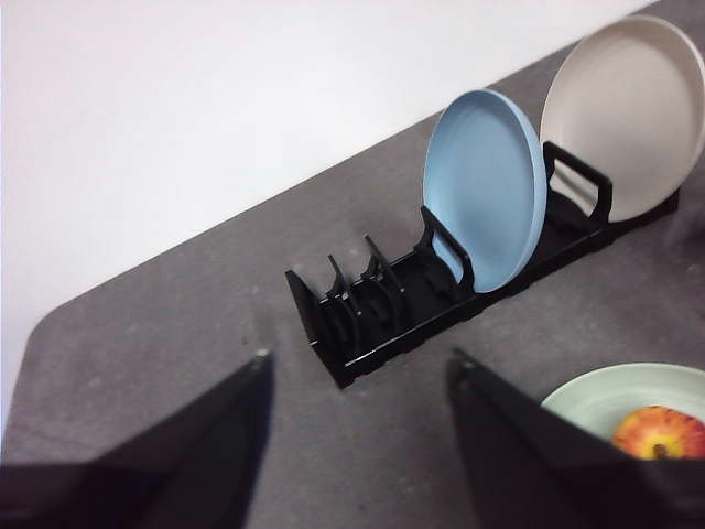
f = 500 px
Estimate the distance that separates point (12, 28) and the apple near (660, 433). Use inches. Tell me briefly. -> About 30.8 in.
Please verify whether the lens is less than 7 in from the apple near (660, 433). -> no
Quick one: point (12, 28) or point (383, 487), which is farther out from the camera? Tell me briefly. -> Point (12, 28) is further.
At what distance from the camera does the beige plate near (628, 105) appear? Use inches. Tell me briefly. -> It's roughly 20.5 in from the lens.
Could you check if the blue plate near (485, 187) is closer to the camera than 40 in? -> yes
